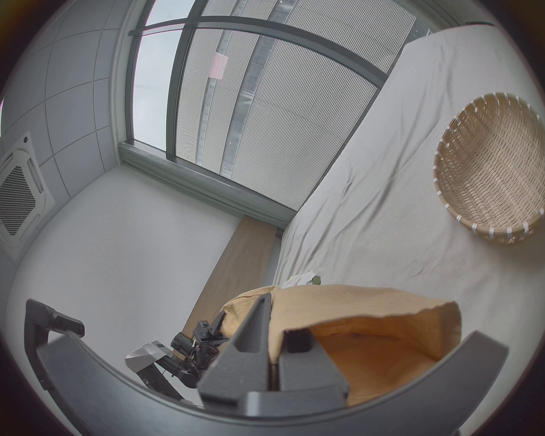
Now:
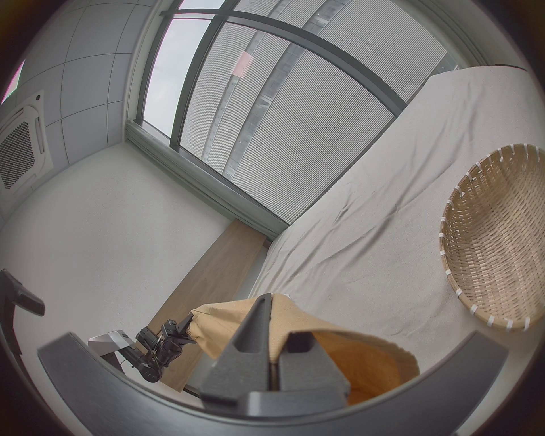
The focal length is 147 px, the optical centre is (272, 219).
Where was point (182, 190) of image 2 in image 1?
[187, 199]
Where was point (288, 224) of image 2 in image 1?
[295, 211]
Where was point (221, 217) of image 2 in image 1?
[230, 217]
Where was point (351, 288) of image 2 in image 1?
[370, 248]
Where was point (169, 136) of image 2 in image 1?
[163, 150]
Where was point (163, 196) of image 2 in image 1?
[170, 208]
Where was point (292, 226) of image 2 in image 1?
[300, 212]
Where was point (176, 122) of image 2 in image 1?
[168, 135]
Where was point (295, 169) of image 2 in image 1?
[293, 156]
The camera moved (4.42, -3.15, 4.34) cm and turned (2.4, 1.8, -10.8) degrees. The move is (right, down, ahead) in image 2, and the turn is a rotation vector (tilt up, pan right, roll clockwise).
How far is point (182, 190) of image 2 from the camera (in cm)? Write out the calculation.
In image 1: (187, 199)
Lens distortion: too large to triangulate
Estimated depth ≈ 150.3 cm
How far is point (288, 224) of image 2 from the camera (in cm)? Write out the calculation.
In image 1: (295, 211)
Lens distortion: small
With the camera's turn undone = (295, 211) rotated by (-2.4, -1.8, 10.8) degrees = (291, 221)
Disparity in x = 291 − 288 = 3 px, too small to triangulate
Estimated depth ≈ 149.0 cm
